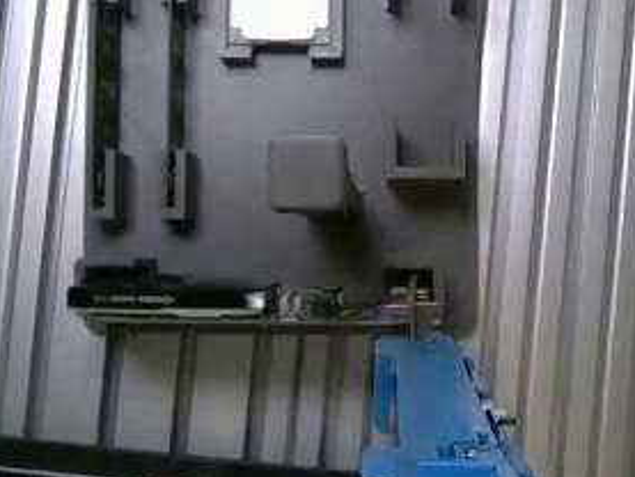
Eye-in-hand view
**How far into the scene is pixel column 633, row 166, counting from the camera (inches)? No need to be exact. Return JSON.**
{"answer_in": 18}

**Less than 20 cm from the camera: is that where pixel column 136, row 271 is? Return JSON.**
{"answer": false}

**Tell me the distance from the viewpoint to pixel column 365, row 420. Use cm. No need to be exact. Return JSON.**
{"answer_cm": 47}

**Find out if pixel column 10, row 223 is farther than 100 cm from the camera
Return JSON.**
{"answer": false}

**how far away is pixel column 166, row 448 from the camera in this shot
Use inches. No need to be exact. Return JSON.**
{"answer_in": 19}

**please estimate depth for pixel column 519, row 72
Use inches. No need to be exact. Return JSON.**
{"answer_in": 19}

